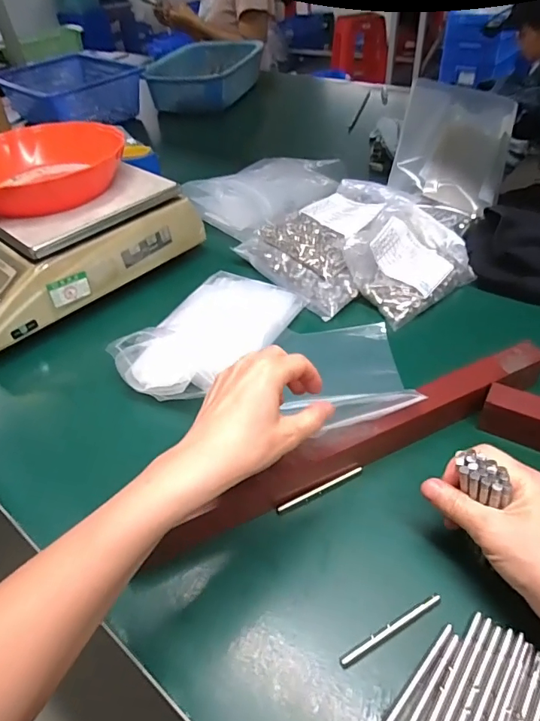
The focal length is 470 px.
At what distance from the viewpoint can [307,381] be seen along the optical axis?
0.345m

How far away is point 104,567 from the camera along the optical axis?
0.787ft

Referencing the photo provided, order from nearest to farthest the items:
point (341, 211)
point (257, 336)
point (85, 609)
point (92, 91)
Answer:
point (85, 609) → point (257, 336) → point (341, 211) → point (92, 91)

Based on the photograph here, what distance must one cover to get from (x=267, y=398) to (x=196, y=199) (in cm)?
52.4

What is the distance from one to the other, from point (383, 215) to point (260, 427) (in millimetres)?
395

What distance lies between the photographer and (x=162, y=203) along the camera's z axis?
1.951 feet

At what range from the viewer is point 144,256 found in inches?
23.94

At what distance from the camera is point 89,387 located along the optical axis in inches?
23.02

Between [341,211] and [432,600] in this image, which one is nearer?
[432,600]

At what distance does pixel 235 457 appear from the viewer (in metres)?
0.279

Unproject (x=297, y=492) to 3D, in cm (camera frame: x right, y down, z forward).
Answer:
(2.2, 10.8, 38.3)

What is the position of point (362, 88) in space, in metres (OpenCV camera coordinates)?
(0.233, -0.682, 1.177)

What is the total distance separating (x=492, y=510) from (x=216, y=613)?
19.6 centimetres

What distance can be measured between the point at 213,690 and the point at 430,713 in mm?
128

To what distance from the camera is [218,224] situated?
2.292 ft

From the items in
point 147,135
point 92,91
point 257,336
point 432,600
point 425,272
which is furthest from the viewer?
point 147,135

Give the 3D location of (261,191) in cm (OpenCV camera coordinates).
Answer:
(-1.3, -26.3, 73.0)

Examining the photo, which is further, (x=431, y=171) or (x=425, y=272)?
(x=431, y=171)

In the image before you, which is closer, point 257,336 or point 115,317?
point 257,336

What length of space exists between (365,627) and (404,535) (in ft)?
0.241

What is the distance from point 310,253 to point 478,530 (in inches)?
14.88

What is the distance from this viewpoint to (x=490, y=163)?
62.7cm

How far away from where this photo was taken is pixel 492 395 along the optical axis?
399 mm
